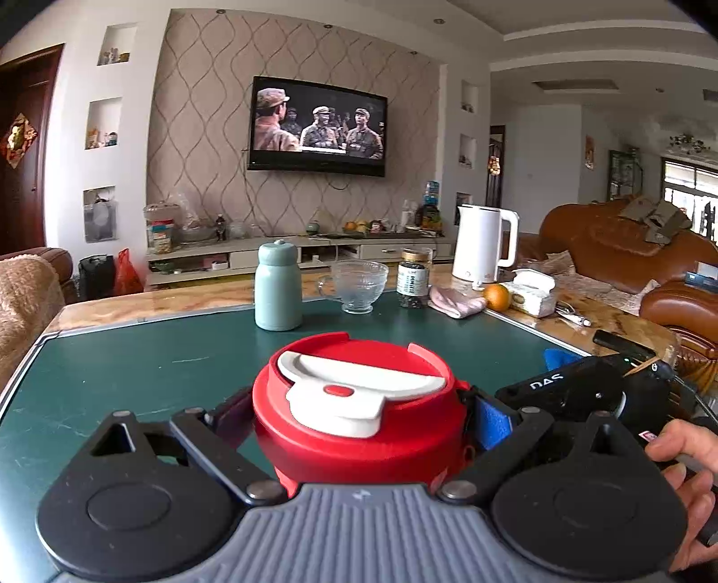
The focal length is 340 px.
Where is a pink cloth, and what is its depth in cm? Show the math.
Location: (444, 300)
Edges: (429, 296), (480, 311)
Span in the image = sqrt((480 - 429)**2 + (311 - 296)**2) = 53 px
Real span ~ 12.0 cm
Depth = focal length * real span / span in the image = 340 * 12.0 / 53 = 77.0 cm
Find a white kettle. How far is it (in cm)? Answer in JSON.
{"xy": [477, 258], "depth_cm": 103.8}
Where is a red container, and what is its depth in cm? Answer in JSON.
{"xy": [417, 444], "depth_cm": 10.3}
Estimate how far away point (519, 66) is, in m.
2.791
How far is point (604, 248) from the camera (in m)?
1.813
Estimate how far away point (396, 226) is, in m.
3.327
